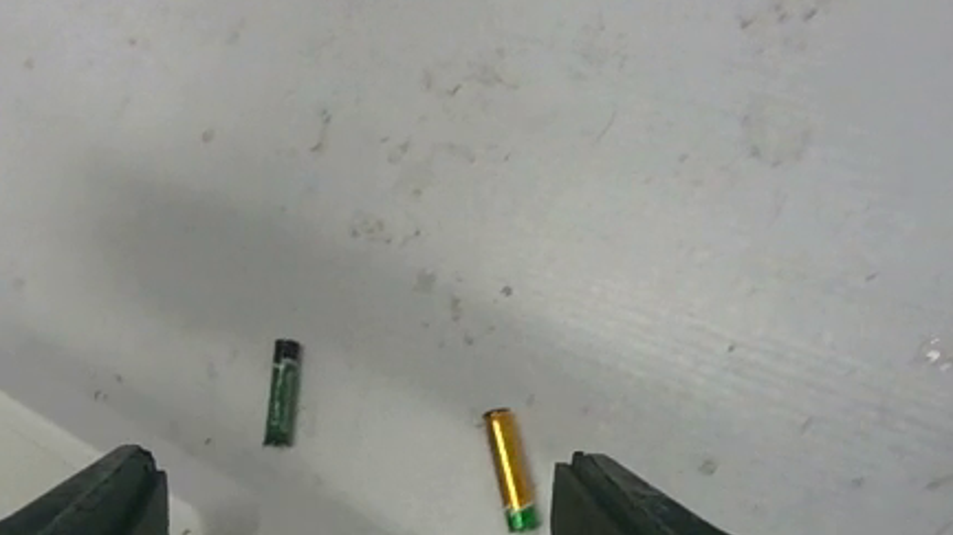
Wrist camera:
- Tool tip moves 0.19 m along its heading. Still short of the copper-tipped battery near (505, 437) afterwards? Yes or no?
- No.
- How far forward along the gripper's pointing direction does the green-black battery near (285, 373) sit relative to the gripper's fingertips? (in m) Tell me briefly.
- Something like 0.157 m.
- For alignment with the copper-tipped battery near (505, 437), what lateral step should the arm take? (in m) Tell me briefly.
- Roughly 0.047 m right.
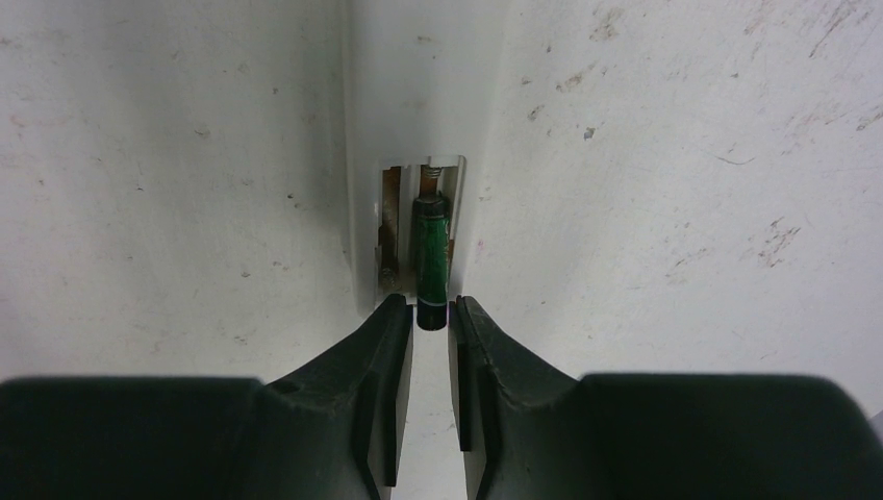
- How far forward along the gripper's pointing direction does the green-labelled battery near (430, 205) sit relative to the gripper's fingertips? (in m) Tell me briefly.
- Something like 0.006 m.
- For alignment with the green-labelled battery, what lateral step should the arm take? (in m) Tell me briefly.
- Roughly 0.001 m right.
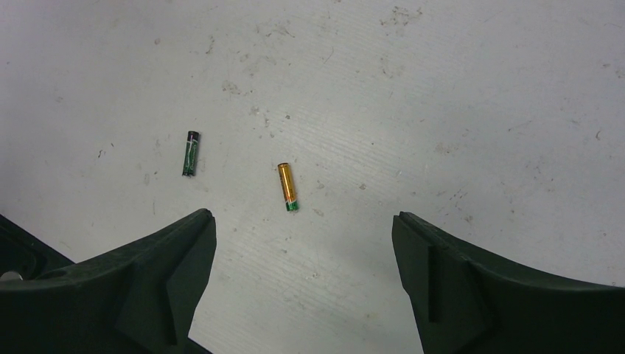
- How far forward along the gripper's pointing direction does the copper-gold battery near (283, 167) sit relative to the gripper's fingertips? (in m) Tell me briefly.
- Something like 0.108 m.
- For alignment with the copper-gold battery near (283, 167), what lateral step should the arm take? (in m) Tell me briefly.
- Roughly 0.021 m left.
